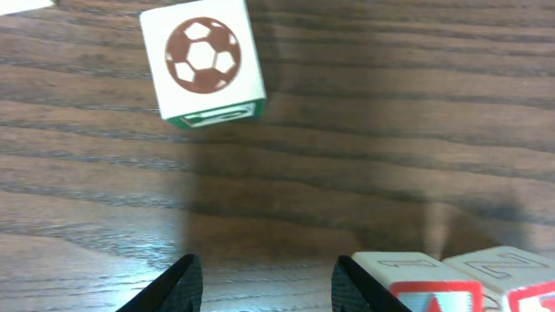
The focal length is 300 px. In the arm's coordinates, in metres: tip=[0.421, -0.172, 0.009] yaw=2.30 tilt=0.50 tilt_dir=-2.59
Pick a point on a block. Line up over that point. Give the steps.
Block: pixel (202, 55)
Where the gripper would land: (257, 255)
Gap right in the picture: about -0.018 m
Gap up in the picture: about 0.063 m
Picture right, in the arm's axes = (cos(yaw), sin(yaw)) = (cos(2.30), sin(2.30)) = (-0.666, 0.746)
Picture up, in the arm's axes = (-sin(yaw), cos(yaw)) = (-0.746, -0.666)
Move = gap right * picture right + gap up * picture up = -0.018 * (-0.666, 0.746) + 0.063 * (-0.746, -0.666) = (-0.035, -0.055) m
Target = tip + move = (0.421, -0.172) + (-0.035, -0.055) = (0.386, -0.227) m
Length of the move = sqrt((-0.035)^2 + (-0.055)^2) = 0.065 m
Lined up before the move (within 0.02 m)? 0.065 >= 0.02, so no
